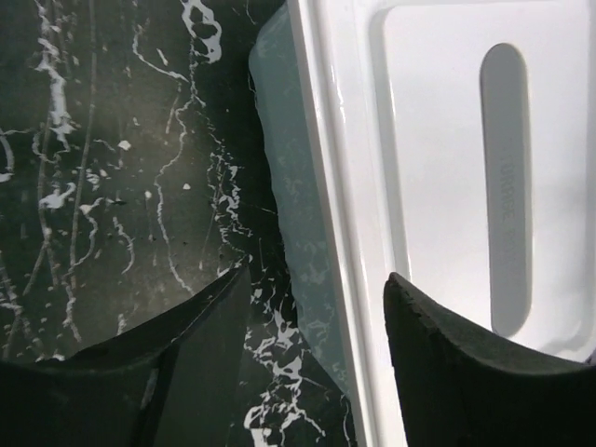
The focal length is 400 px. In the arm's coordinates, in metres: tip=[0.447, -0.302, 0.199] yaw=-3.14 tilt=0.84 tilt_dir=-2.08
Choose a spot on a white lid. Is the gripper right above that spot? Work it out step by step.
White lid: at (392, 53)
Spot straight below the gripper: (203, 216)
Gap right in the picture ~ 0.048 m
Gap up in the picture ~ 0.088 m
Picture right, in the arm's axes = (cos(yaw), sin(yaw)) = (cos(-3.14), sin(-3.14)) = (-1.000, -0.002)
Picture up, in the arm's axes = (-sin(yaw), cos(yaw)) = (0.002, -1.000)
Move = gap right * picture right + gap up * picture up = 0.048 * (-1.000, -0.002) + 0.088 * (0.002, -1.000) = (-0.048, -0.088) m
Target = tip + move = (0.447, -0.302) + (-0.048, -0.088) = (0.399, -0.390) m
Distance to move = sqrt((-0.048)**2 + (-0.088)**2) = 0.100 m
Lined up (within 0.02 m)? 0.100 >= 0.02, so no
